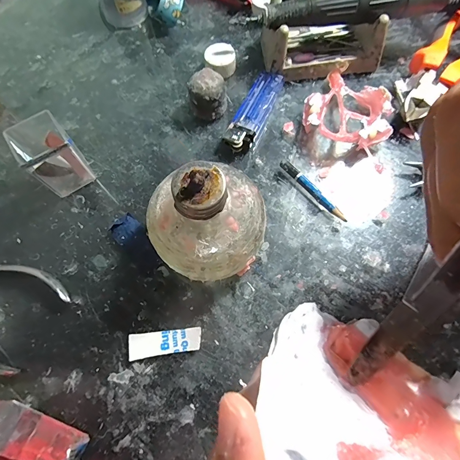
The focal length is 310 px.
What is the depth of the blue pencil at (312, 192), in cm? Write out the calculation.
Edge pixels: (281, 161), (346, 222)
True size parallel to the image plane: about 6.8 cm
Apparent size = sqrt((346 - 281)^2 + (222 - 161)^2) = 89 px
Depth = focal length * true size / apparent size = 310 * 6.8 / 89 = 23.7 cm
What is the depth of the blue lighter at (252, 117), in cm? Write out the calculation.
Edge pixels: (277, 74), (233, 151)
True size parallel to the image plane: about 7.6 cm
Apparent size = sqrt((277 - 233)^2 + (151 - 74)^2) = 89 px
Depth = focal length * true size / apparent size = 310 * 7.6 / 89 = 26.5 cm
